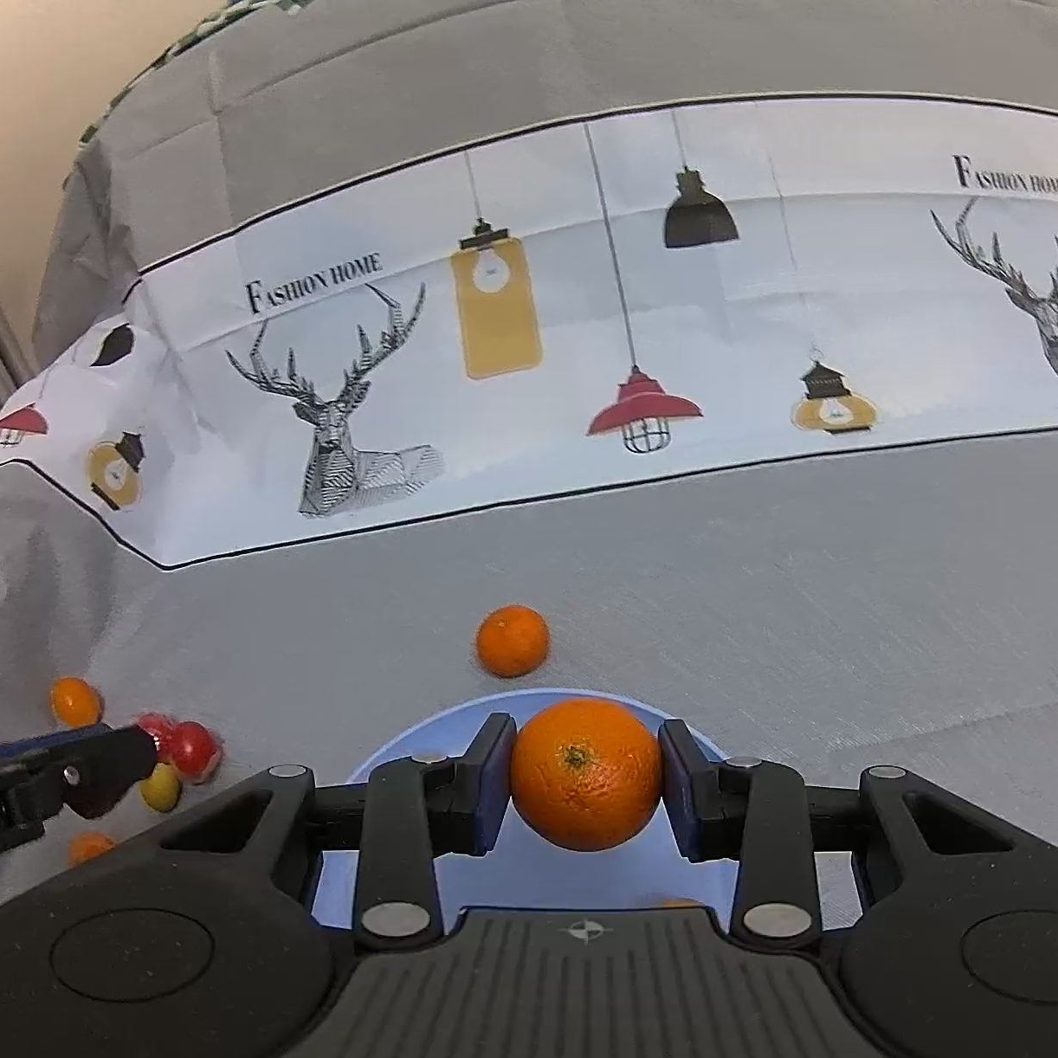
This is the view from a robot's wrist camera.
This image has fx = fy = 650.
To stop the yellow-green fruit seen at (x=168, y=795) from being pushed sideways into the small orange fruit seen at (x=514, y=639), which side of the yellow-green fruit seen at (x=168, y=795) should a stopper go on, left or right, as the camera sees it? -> Right.
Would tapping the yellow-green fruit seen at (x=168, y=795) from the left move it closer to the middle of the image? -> Yes.
